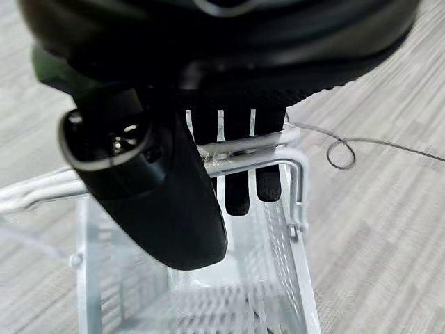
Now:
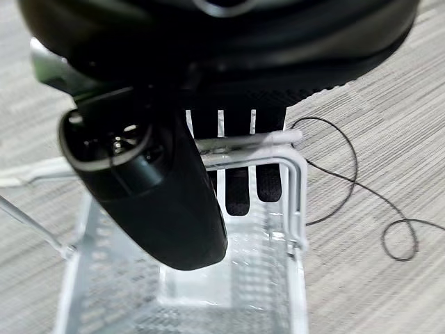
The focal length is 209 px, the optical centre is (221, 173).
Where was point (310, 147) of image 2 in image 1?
hidden
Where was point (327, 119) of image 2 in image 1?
hidden
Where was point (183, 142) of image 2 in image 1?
on the gripper
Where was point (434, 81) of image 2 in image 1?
hidden
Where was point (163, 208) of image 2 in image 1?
on the gripper
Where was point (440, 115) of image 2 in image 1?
hidden
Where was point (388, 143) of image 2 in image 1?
hidden
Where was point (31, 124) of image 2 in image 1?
out of view
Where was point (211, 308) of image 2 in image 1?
hidden
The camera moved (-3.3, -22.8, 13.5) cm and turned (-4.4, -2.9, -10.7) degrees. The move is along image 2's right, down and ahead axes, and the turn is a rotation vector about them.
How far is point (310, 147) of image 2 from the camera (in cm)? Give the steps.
Same point in image 1: hidden, so can't triangulate
Estimated depth ≈ 71.2 cm
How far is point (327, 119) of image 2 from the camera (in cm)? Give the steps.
Same point in image 1: hidden, so can't triangulate
Estimated depth ≈ 75.4 cm
